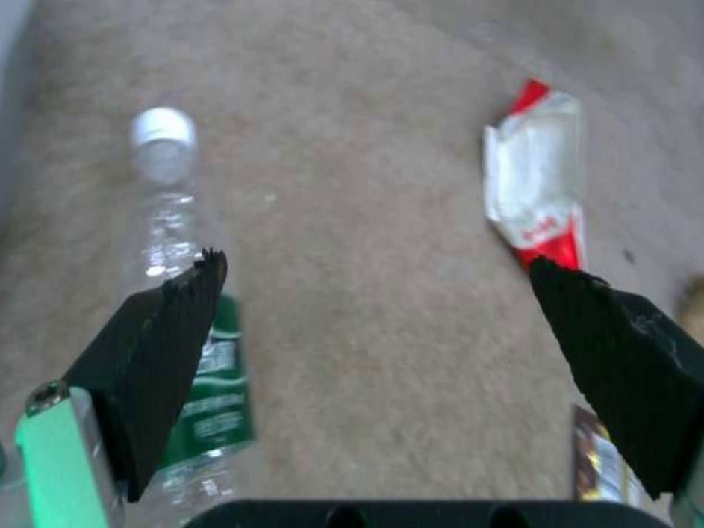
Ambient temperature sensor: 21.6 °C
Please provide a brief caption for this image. Gripper above scattered items
depth of the spot at (422,406)
Write numbers in words. twenty-six centimetres
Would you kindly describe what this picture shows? The picture shows two dark gripper fingers over a brownish-grey surface, with a clear plastic bottle bearing a green label on the left and a crumpled red and white wrapper and another colourful wrapper on the right.
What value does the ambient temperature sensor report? The ambient temperature sensor reports 21.6 °C.
how far is it the red wrapper seen at (540,181) to the spot seen at (219,387)
Write numbers in words. twenty-nine centimetres
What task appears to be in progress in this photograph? A gripper appears to be positioned to pick up litter from the ground.
